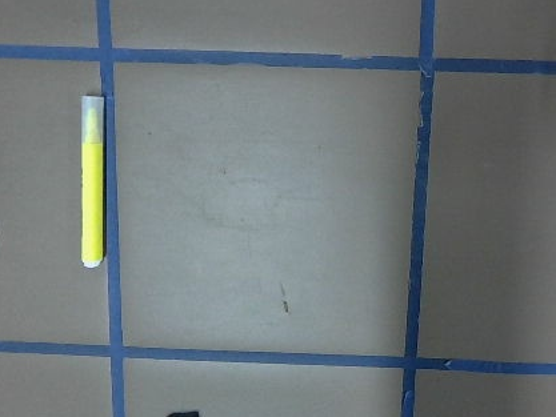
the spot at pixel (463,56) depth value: 44.3cm.
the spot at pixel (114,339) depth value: 52.3cm.
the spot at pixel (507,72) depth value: 44.2cm.
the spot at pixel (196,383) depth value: 52.4cm.
